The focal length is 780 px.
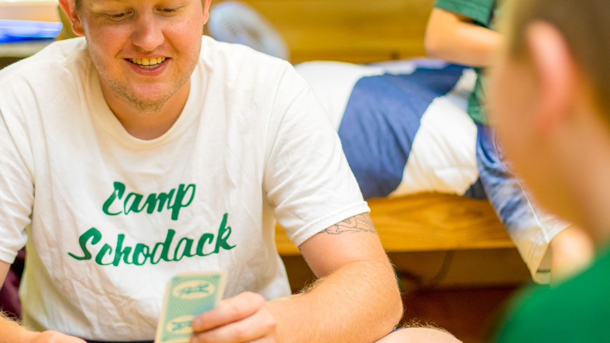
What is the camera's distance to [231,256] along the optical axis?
1232mm

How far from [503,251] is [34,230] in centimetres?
188

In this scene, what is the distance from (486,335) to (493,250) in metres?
0.63

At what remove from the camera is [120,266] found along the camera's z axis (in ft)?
3.86

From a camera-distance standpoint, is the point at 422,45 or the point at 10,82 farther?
the point at 422,45

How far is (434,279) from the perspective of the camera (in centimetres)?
265

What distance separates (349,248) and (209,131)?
0.95 ft

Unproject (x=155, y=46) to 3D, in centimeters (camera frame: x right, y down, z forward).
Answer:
(-22, -18, 114)

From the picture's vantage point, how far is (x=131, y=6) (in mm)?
1149

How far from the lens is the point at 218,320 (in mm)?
848

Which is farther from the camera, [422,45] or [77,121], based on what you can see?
[422,45]

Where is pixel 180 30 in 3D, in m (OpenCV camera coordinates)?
(-0.19, -0.21, 1.16)

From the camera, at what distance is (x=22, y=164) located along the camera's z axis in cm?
116

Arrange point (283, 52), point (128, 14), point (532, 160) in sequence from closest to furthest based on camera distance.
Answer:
point (532, 160)
point (128, 14)
point (283, 52)

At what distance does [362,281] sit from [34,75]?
603 millimetres

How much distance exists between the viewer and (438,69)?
2.15 m

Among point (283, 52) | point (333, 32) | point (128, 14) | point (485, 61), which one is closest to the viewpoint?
point (128, 14)

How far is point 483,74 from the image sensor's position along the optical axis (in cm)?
178

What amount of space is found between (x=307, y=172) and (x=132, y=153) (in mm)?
275

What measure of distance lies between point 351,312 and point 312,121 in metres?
0.32

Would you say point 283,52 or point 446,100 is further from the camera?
point 283,52

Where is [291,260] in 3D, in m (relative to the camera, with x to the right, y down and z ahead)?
(-0.04, 0.29, 2.55)

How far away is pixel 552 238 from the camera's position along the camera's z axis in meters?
1.56
